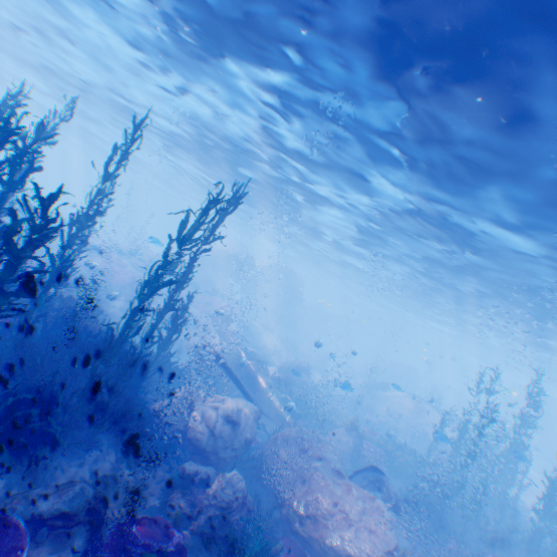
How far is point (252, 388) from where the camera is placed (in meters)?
18.3

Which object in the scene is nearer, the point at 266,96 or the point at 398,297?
the point at 266,96

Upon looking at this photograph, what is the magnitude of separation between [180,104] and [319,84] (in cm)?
1037

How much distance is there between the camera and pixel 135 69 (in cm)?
1618

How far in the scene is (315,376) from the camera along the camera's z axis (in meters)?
32.0

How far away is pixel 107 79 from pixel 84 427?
19.9 metres

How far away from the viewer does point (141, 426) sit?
1037 centimetres

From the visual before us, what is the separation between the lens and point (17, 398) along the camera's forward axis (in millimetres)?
7718

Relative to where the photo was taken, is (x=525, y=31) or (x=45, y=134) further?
(x=45, y=134)

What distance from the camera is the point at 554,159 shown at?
29.0ft

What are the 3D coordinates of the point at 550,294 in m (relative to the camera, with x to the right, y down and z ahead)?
(14.86, 0.84, 17.55)

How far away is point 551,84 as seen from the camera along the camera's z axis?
697 cm

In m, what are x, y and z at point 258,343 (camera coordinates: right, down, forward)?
(-1.86, 6.05, 30.40)

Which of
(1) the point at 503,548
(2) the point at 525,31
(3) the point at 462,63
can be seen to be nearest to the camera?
(2) the point at 525,31

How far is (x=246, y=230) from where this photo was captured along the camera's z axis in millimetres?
50301

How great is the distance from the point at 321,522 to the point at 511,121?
462 inches

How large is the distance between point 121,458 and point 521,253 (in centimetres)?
1785

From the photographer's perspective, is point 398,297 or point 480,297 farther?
point 398,297

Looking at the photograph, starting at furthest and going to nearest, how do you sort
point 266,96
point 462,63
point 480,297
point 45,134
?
point 480,297, point 266,96, point 45,134, point 462,63

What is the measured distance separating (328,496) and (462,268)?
16.6 m

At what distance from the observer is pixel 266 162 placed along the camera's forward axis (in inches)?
765

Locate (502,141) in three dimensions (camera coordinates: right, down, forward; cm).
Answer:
(649, -400, 913)

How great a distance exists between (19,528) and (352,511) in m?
7.22
